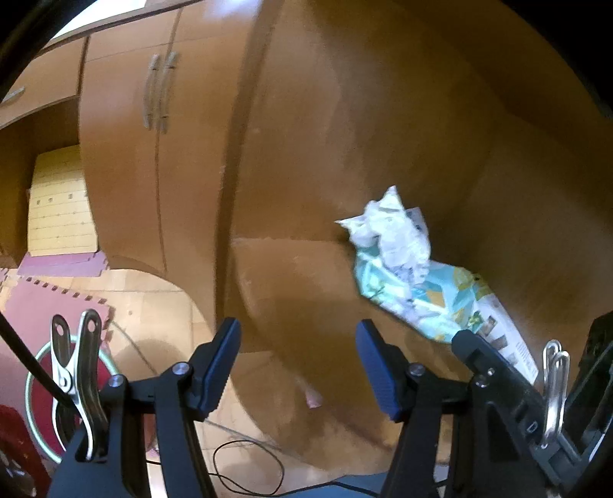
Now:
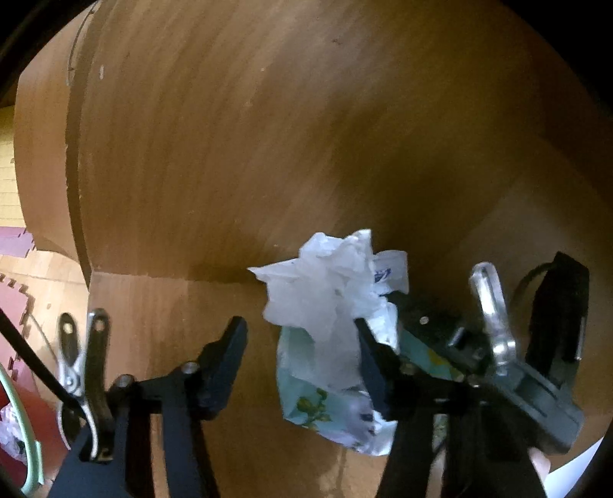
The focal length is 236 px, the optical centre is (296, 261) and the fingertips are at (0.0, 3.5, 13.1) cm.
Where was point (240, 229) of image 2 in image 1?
[323, 202]
